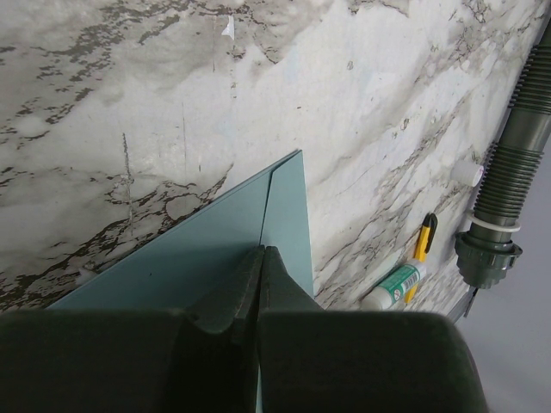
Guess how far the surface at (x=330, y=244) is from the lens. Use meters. 0.199
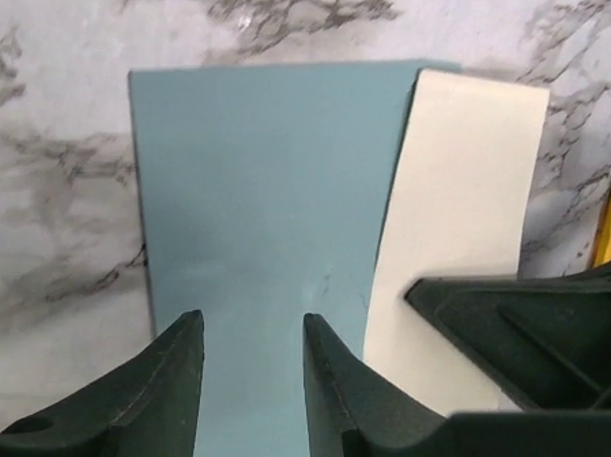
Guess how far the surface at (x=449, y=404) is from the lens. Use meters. 0.262
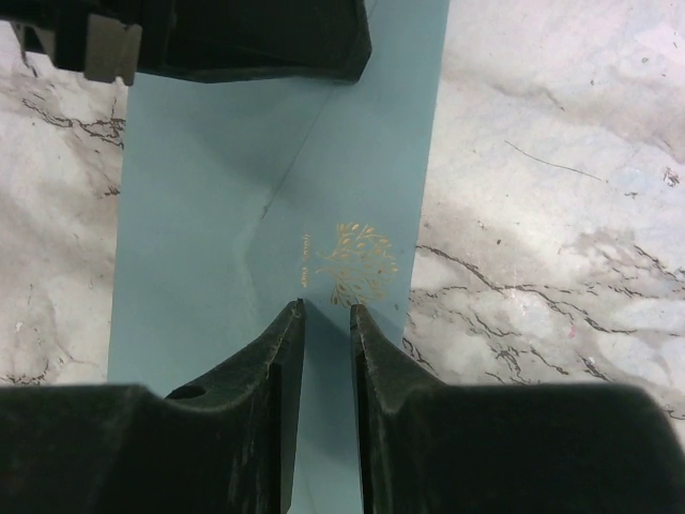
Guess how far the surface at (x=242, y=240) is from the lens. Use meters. 0.154
